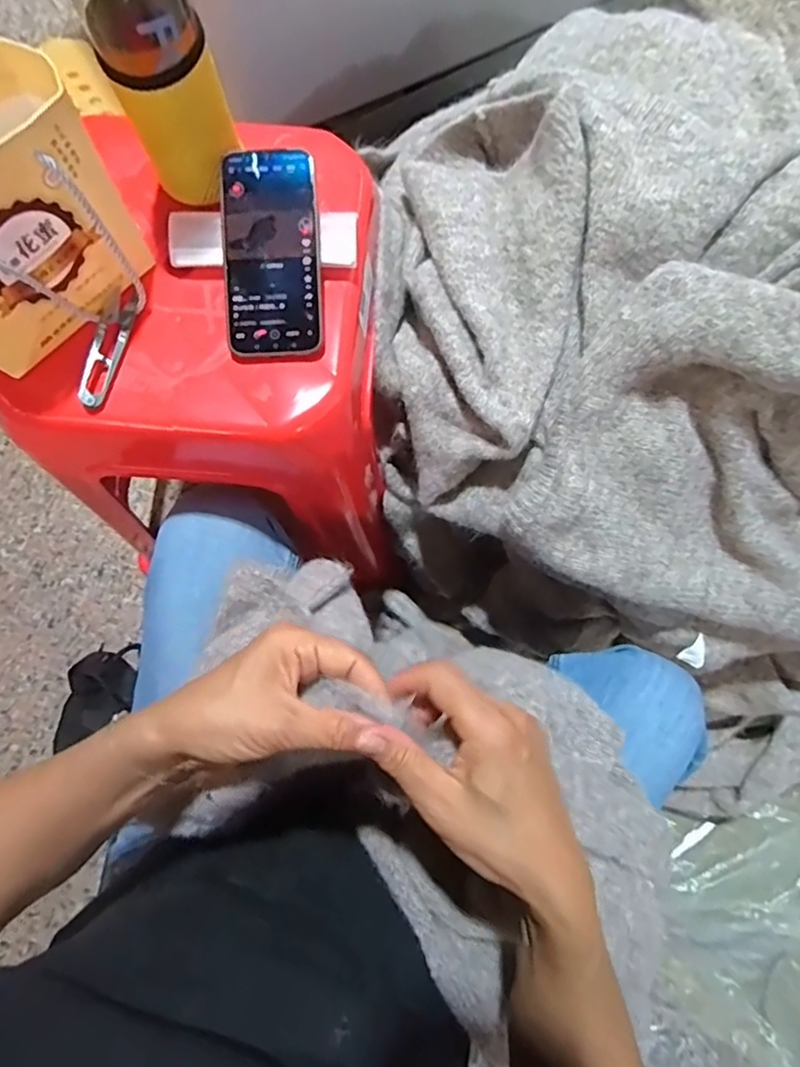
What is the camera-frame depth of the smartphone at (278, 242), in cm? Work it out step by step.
Edge pixels: (268, 150), (276, 358)
Real span across the line of sight ~ 16.8 cm
Span in the image = sqrt((276 - 268)**2 + (358 - 150)**2) = 208 px
Focal length ~ 590 px
Depth = focal length * real span / span in the image = 590 * 16.8 / 208 = 47.7 cm
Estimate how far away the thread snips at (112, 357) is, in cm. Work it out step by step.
Edge pixels: (133, 290), (87, 410)
Real span across the line of sight ~ 10.3 cm
Span in the image = sqrt((133 - 87)**2 + (410 - 290)**2) = 129 px
Depth = focal length * real span / span in the image = 590 * 10.3 / 129 = 47.1 cm
